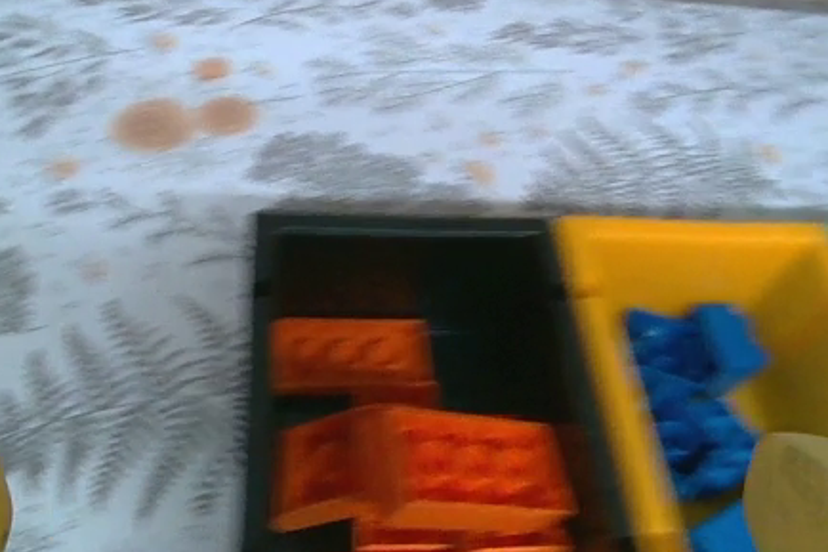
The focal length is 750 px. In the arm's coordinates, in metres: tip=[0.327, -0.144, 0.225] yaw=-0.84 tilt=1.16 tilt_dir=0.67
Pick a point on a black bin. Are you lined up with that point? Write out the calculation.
Black bin: at (393, 249)
Spot straight below the gripper: below the image
Gap right in the image ≈ 0.028 m
Gap up in the image ≈ 0.136 m
Image right, in the arm's axes = (cos(yaw), sin(yaw)) = (cos(-0.84), sin(-0.84)) = (0.667, -0.745)
Image up, in the arm's axes = (-sin(yaw), cos(yaw)) = (0.745, 0.667)
Move = gap right × image right + gap up × image up = 0.028 × (0.667, -0.745) + 0.136 × (0.745, 0.667) = (0.120, 0.070) m
Target = tip + move = (0.327, -0.144) + (0.120, 0.070) = (0.447, -0.074) m
Distance to move = √(0.120² + 0.070²) = 0.139 m
Lined up (within 0.02 m)? 0.139 ≥ 0.02, so no
